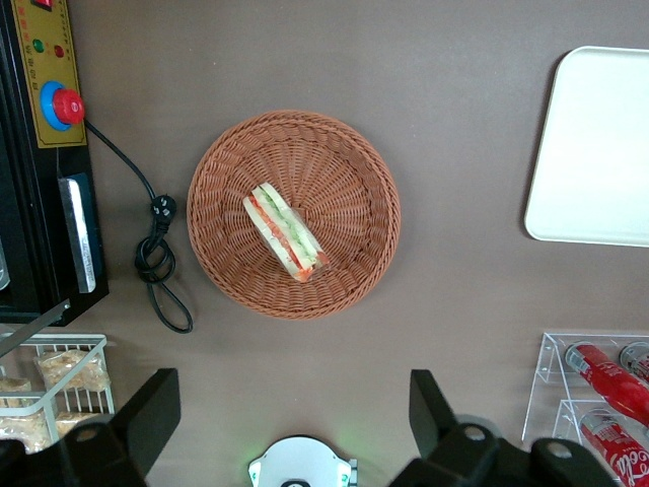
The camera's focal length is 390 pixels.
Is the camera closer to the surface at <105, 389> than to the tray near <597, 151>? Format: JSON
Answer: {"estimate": false}
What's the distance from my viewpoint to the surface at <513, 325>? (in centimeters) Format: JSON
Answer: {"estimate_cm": 64.2}
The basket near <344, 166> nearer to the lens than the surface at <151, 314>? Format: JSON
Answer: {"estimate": true}
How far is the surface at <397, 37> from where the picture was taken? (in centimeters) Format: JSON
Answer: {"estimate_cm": 51.9}
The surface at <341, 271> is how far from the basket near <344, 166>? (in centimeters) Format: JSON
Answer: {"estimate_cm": 15.5}
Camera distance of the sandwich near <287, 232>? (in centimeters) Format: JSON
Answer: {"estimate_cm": 50.2}
